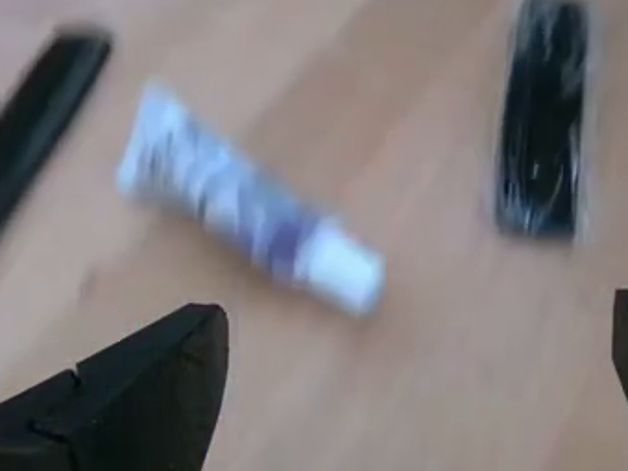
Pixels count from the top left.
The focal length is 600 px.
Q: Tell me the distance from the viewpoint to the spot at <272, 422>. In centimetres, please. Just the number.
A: 17.0
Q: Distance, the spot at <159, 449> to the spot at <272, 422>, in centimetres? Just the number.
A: 9.1
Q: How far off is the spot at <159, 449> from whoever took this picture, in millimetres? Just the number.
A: 82
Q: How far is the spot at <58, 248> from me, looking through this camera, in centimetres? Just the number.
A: 20.2
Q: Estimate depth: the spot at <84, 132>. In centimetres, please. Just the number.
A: 22.8
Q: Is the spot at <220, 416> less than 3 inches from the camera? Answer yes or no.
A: No
